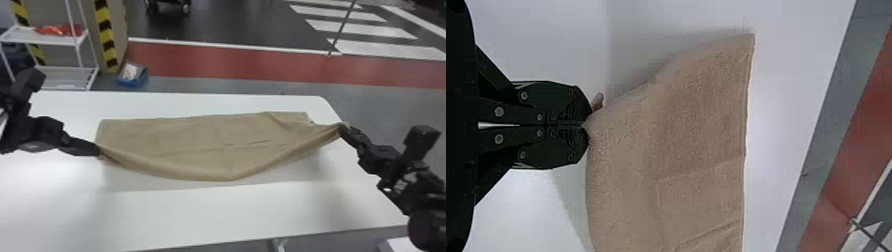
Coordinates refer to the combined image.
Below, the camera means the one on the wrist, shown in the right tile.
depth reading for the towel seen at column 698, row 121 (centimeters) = 32
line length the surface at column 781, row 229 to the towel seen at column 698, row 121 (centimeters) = 45
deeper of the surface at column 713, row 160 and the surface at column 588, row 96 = surface at column 713, row 160
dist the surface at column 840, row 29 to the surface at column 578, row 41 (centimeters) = 36
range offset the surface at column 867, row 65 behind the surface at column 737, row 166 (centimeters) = 116
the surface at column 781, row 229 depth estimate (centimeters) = 58
